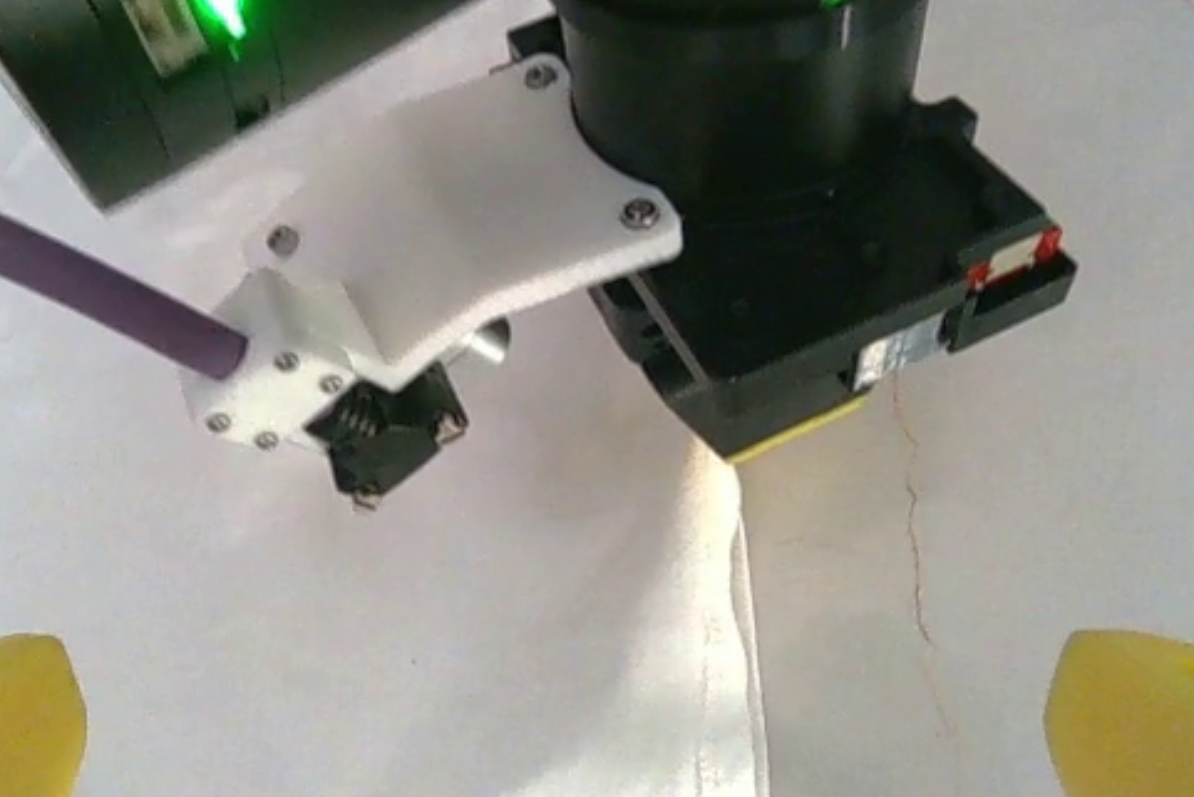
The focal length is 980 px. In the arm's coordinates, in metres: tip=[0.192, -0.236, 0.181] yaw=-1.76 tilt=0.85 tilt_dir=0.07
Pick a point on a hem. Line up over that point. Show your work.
Hem: at (750, 723)
Going straight down, the gripper lands at: (752, 689)
Error right in the picture ≈ -0.002 m
Error up in the picture ≈ -0.007 m
Picture right, in the arm's axes = (cos(yaw), sin(yaw)) = (cos(-1.76), sin(-1.76)) = (-0.188, -0.982)
Picture up, in the arm's axes = (-sin(yaw), cos(yaw)) = (0.982, -0.188)
Move = error right × picture right + error up × picture up = -0.002 × (-0.188, -0.982) + (-0.007) × (0.982, -0.188) = (-0.006, 0.003) m
Goal = tip + move = (0.192, -0.236) + (-0.006, 0.003) = (0.186, -0.233) m
Length of the move = √((-0.006)² + 0.003²) = 0.007 m
Already lined up (within 0.02 m)? 0.007 < 0.02, so yes
